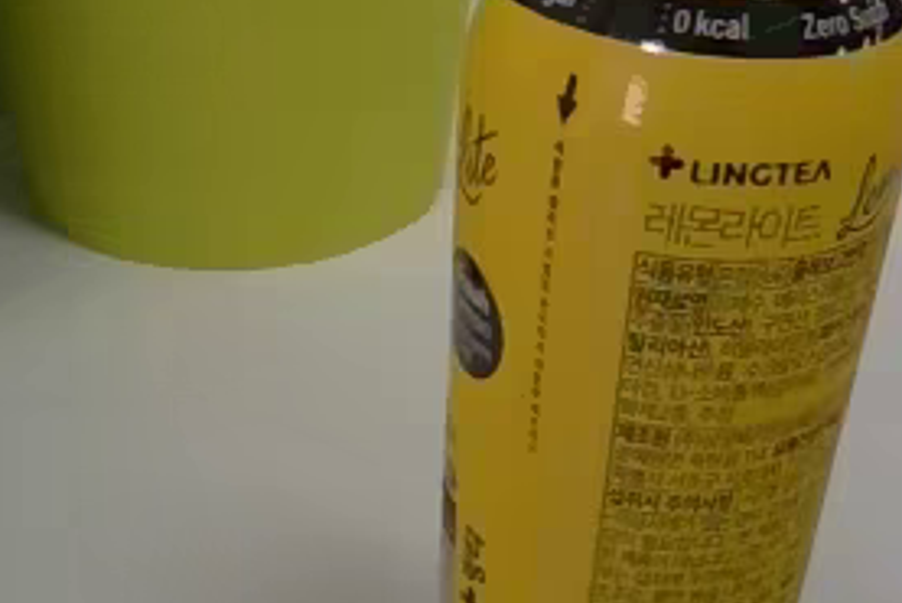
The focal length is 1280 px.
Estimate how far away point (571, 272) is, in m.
0.166
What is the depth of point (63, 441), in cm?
34.4
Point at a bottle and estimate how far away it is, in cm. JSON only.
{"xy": [685, 141], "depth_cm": 15.2}
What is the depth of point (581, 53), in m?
0.154
